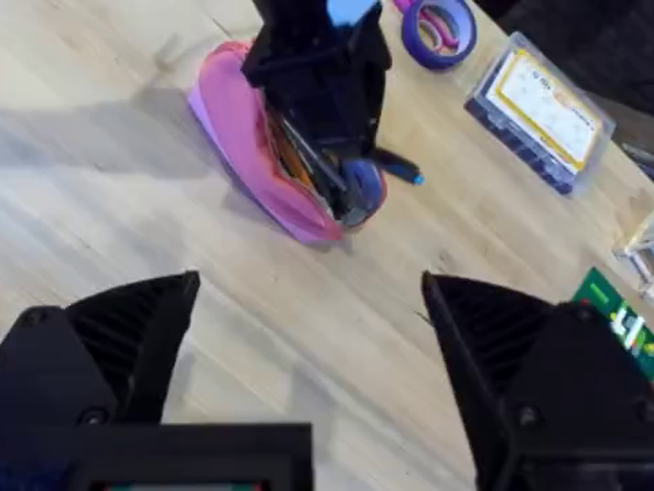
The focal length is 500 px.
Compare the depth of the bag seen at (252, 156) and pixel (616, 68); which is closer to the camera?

The bag seen at (252, 156).

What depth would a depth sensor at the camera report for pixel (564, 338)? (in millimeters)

Approx. 134 millimeters.

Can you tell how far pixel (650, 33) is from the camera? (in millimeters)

Approx. 2294 millimeters.

